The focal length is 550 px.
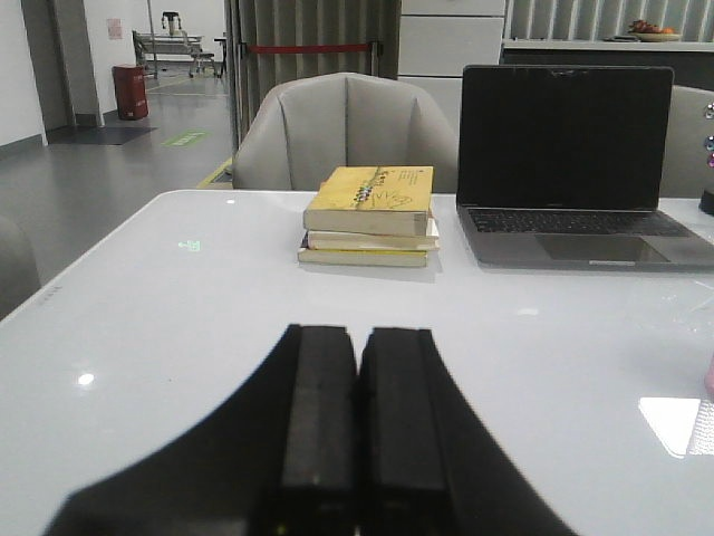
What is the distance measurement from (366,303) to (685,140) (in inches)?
34.25

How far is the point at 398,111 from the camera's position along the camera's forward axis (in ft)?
3.868

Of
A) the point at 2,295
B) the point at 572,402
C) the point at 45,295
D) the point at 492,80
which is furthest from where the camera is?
the point at 492,80

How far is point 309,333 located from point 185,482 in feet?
0.155

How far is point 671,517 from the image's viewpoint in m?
0.318

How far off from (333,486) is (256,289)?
0.525 meters

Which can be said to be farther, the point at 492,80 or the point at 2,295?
the point at 492,80

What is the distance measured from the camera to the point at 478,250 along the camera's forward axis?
26.45 inches

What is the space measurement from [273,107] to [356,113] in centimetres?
18.0

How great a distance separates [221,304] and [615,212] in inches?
23.01

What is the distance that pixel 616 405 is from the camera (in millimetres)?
412

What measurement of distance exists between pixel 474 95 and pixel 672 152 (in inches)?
21.65

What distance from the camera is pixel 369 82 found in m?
1.207

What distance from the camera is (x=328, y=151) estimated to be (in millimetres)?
1191

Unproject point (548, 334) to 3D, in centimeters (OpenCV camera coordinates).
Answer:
(17.5, 8.4, 50.6)

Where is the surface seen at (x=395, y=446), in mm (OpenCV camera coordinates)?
(5, 29, 78)

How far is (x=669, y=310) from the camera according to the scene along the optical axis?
0.551 meters

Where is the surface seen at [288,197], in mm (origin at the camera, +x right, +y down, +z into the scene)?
(-115, -76, 902)

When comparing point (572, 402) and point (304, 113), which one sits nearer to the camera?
point (572, 402)

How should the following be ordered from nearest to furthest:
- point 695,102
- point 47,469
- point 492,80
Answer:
point 47,469 → point 492,80 → point 695,102

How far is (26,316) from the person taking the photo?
52.7 centimetres

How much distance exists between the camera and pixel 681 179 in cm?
109.1

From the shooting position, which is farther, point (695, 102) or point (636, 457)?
point (695, 102)
